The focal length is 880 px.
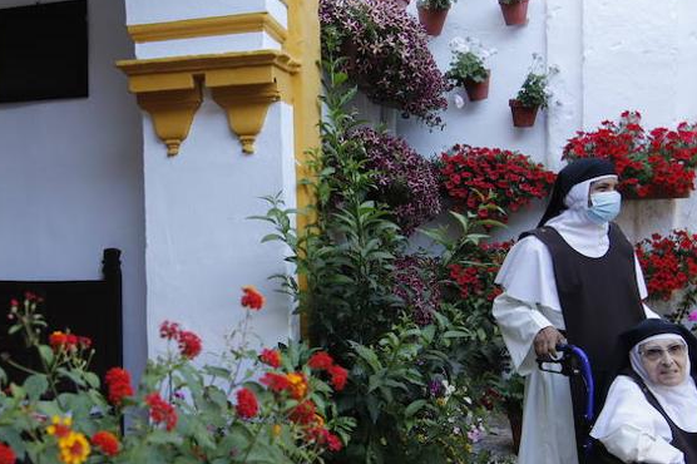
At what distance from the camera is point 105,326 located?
4222mm

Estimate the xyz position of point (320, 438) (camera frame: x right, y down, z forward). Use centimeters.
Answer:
(-6, 41, 174)

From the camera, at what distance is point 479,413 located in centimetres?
412

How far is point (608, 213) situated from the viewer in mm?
3343

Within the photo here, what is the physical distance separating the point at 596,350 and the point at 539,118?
122 inches

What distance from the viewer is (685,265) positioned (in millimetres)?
5553

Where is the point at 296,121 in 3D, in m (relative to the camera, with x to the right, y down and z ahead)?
(-0.25, -0.49, 4.00)

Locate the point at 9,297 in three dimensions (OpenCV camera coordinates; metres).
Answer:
(-1.73, 0.33, 4.31)

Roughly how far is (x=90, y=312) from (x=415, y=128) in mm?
2801

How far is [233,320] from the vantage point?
12.3ft

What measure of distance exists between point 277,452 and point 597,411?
1876mm

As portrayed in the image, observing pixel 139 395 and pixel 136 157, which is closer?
pixel 139 395

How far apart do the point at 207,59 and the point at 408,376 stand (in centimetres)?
151

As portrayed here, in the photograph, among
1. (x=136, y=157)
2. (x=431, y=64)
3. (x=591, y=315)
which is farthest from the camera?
(x=431, y=64)

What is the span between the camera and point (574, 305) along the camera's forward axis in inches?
129

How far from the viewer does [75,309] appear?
4.25 meters

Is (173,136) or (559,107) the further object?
(559,107)

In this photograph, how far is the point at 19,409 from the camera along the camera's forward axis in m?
1.31

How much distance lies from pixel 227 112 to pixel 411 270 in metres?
1.10

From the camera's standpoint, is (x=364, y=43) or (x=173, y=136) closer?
(x=173, y=136)

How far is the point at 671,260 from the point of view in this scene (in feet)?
18.2

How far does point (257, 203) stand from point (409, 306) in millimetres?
784

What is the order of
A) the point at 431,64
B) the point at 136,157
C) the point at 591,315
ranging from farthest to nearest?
the point at 431,64
the point at 136,157
the point at 591,315
